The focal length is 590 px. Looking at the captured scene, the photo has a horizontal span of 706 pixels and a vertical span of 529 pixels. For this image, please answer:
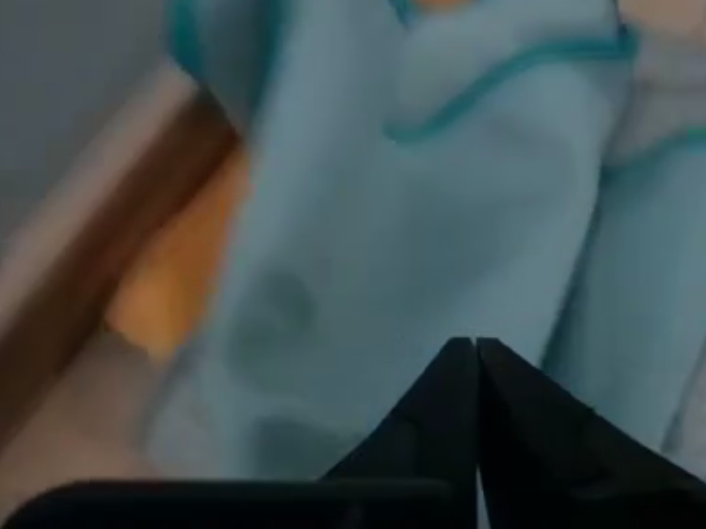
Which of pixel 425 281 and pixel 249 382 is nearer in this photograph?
pixel 249 382

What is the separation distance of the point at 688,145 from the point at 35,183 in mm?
206

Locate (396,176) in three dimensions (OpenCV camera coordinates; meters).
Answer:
(0.012, -0.024, 0.162)

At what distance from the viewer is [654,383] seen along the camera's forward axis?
0.127m

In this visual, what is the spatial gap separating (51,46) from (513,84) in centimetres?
16.1

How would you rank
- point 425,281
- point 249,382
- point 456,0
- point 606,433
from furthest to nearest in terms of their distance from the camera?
point 456,0
point 425,281
point 249,382
point 606,433

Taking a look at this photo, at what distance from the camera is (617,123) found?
180 millimetres

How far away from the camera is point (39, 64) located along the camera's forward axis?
220 mm

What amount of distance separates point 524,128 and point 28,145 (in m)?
0.166

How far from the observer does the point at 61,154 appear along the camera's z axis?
21.5 centimetres

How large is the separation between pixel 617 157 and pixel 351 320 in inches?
3.75

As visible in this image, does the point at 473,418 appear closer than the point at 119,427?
Yes

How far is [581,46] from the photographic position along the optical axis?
0.607ft

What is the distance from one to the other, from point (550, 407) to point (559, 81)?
13.2 cm

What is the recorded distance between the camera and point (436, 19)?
0.192m

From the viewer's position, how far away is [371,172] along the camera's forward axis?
0.496 feet

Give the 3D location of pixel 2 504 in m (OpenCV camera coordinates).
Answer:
(-0.111, 0.077, 0.203)

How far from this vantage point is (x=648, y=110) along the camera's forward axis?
181mm

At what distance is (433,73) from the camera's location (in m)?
0.184

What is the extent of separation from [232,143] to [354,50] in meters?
0.088

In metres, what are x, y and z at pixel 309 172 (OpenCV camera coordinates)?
(-0.009, -0.019, 0.125)

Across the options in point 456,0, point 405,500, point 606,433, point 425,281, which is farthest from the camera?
point 456,0

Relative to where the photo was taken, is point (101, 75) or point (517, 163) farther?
point (101, 75)
